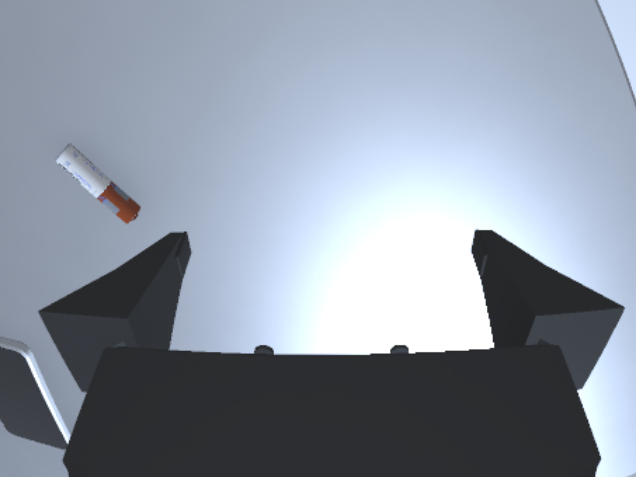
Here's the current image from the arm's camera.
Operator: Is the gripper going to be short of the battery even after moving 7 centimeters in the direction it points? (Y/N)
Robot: N
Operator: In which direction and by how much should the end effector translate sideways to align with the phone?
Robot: Left by 22.9 centimeters
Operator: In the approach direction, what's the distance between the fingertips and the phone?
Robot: 3.2 centimeters
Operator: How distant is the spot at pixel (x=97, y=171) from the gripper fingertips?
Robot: 10.8 centimeters
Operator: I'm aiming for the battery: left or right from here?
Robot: Left
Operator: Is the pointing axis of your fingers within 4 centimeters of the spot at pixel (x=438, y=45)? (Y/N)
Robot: N
